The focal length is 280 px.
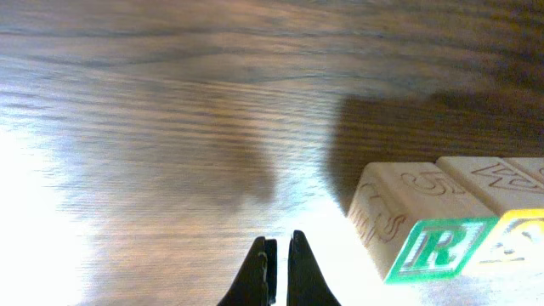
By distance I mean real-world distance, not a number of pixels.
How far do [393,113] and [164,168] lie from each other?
78mm

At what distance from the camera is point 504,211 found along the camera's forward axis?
0.083 metres

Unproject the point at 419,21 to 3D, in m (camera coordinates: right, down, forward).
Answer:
(0.042, -0.038, 0.078)

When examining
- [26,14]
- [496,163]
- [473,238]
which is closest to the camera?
[26,14]

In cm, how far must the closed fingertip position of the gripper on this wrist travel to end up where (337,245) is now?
4.2

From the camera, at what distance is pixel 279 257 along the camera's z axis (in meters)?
0.121

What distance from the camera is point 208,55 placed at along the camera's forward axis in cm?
7.3

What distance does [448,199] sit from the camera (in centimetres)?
8.7

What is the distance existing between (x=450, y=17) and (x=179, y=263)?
127 millimetres

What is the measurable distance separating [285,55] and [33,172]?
82 millimetres

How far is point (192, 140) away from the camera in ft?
0.279

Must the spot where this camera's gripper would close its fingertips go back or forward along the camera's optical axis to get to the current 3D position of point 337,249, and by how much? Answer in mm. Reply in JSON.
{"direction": "forward", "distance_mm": 31}

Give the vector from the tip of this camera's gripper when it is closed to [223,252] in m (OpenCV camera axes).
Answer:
(-0.019, 0.007, 0.018)

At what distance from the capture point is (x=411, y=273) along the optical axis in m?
0.089

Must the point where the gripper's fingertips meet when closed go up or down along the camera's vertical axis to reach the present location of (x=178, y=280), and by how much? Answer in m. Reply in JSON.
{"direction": "down", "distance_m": 0.021}

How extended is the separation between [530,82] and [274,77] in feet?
0.301

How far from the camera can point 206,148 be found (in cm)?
8.7

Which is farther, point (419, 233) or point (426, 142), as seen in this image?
point (426, 142)

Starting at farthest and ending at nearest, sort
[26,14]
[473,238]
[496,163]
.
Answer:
[496,163], [473,238], [26,14]

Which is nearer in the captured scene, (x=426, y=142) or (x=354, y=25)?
(x=354, y=25)

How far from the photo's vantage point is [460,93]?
0.093 meters

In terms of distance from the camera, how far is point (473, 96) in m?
0.095

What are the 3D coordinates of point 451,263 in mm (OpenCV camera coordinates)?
(59, 36, 90)

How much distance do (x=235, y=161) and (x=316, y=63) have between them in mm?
40

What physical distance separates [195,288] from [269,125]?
0.085 meters

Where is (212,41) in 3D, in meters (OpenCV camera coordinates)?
(-0.016, -0.029, 0.072)
